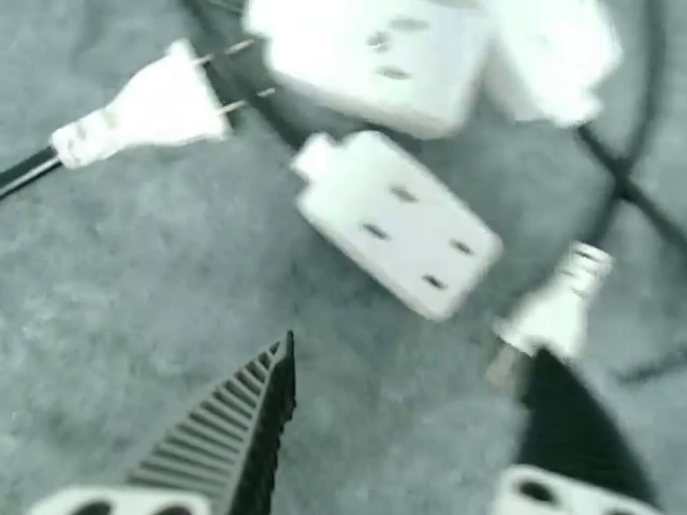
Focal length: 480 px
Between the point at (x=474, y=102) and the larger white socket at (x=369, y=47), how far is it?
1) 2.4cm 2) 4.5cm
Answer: 2
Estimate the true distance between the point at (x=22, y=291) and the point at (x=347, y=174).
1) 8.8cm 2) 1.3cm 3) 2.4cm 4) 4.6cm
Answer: 1
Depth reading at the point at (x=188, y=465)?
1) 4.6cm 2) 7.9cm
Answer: 2
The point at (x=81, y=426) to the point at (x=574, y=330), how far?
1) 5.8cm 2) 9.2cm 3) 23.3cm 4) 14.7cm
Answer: 4
